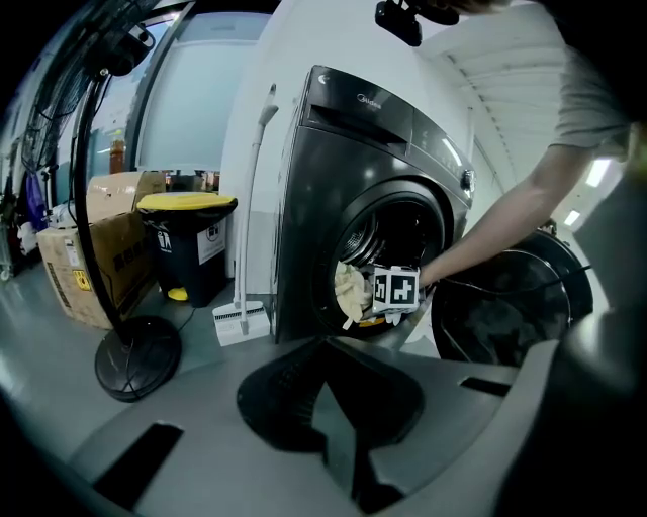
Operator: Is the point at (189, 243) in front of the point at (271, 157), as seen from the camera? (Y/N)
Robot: Y
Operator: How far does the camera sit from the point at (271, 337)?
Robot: 0.642 m
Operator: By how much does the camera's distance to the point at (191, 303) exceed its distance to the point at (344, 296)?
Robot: 0.275 m
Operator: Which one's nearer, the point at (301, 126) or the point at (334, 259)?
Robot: the point at (301, 126)
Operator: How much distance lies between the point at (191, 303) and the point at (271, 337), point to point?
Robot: 0.474 m
